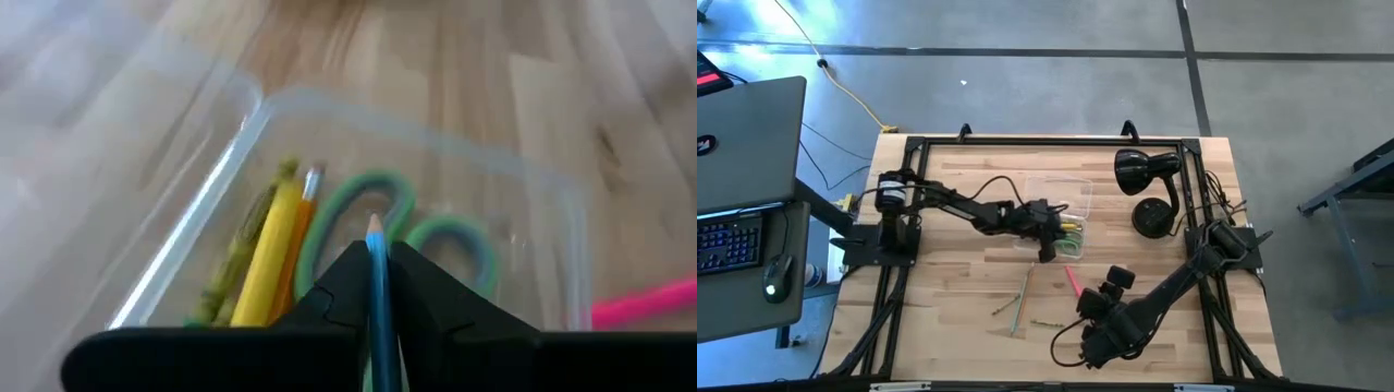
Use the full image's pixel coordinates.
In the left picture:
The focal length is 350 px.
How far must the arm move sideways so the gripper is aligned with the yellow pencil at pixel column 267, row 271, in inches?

1.6 inches to the left

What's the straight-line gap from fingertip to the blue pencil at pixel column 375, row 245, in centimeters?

0.9 centimeters

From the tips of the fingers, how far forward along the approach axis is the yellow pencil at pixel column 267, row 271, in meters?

0.014 meters

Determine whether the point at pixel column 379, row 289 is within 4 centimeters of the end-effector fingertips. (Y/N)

Y

